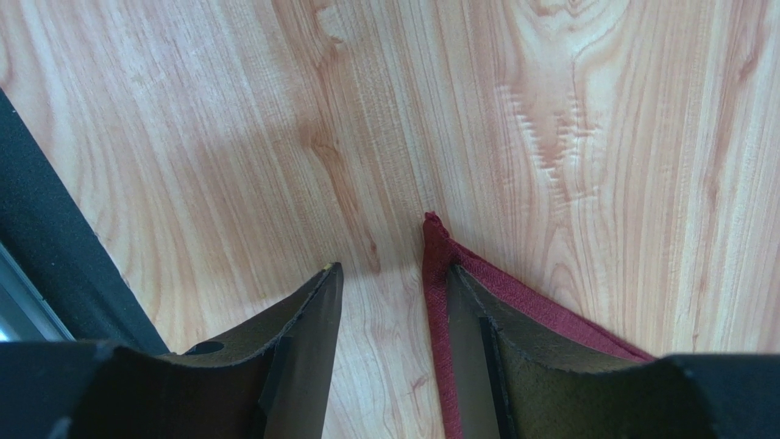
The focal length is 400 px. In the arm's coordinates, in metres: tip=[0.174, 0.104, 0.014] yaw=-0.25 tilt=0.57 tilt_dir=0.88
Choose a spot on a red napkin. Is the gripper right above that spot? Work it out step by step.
Red napkin: pixel (445, 253)
Going straight down, the gripper lands at: (387, 263)
Offset right in the image: about 0.022 m
Offset up in the image: about 0.004 m
Image right, in the arm's axes = (cos(yaw), sin(yaw)) = (cos(-0.25), sin(-0.25)) = (0.969, -0.247)
Image up, in the arm's axes = (-sin(yaw), cos(yaw)) = (0.247, 0.969)
Move = offset right * image right + offset up * image up = 0.022 * (0.969, -0.247) + 0.004 * (0.247, 0.969) = (0.022, -0.002) m
Goal = tip + move = (0.174, 0.104) + (0.022, -0.002) = (0.196, 0.102) m
Length of the move = sqrt(0.022^2 + (-0.002)^2) = 0.022 m
Lined up (within 0.02 m)? 0.022 >= 0.02, so no
